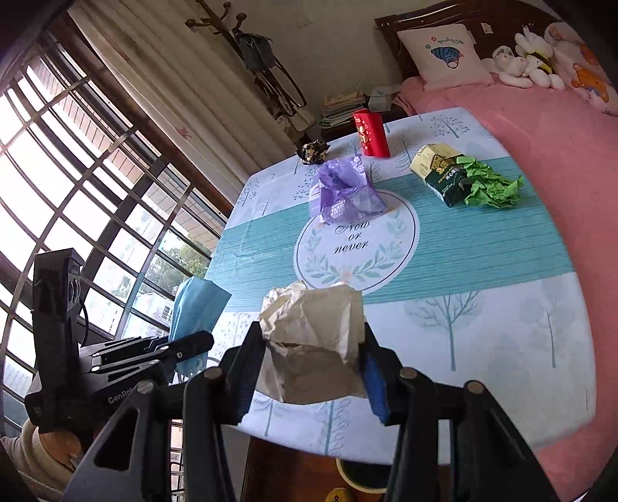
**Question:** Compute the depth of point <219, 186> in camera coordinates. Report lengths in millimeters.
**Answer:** About 841 millimeters.

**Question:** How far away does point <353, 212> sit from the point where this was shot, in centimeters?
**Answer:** About 34.5 centimeters.

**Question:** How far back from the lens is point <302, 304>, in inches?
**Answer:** About 4.0 inches.

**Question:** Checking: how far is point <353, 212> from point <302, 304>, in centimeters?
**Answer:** About 26.9 centimeters.

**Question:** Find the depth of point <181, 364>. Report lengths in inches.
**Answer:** About 6.9 inches.

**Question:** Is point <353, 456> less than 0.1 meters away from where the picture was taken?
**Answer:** No.

